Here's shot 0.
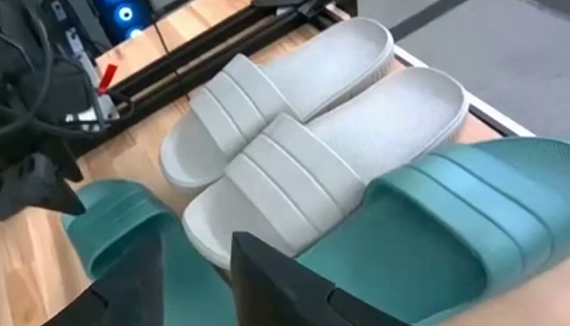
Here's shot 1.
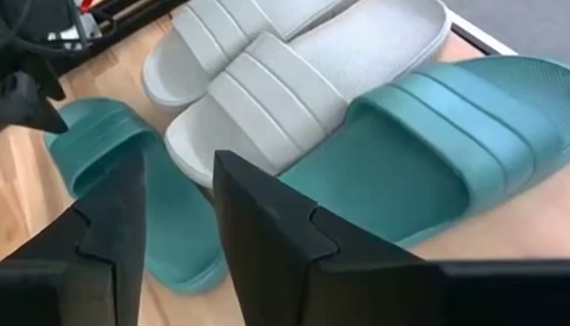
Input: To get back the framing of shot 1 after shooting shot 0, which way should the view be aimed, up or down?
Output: down
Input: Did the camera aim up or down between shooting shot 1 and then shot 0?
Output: up
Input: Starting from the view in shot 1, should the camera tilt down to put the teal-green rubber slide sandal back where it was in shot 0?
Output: no
